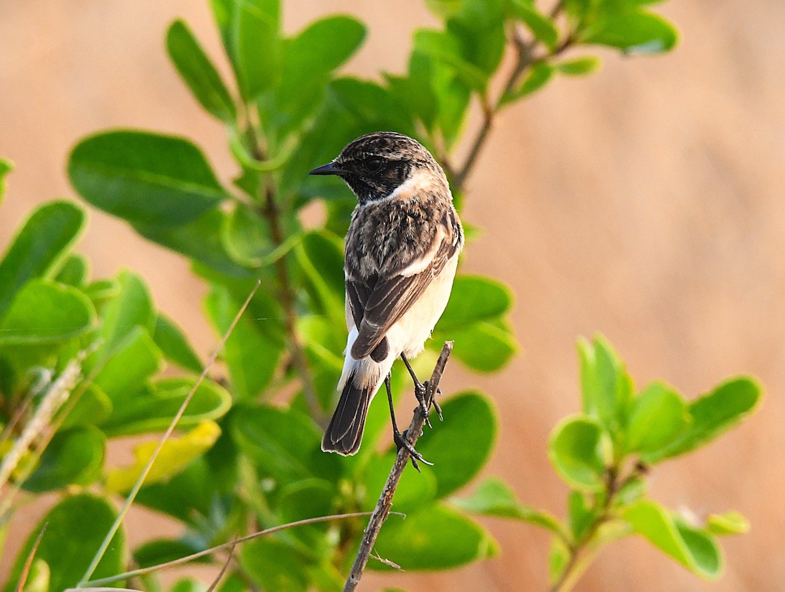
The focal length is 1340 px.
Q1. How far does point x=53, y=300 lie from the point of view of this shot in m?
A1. 0.556

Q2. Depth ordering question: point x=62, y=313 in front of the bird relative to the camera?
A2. no

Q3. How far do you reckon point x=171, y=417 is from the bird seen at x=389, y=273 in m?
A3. 0.220

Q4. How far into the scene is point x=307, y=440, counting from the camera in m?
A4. 0.578

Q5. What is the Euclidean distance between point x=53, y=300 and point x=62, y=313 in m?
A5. 0.007

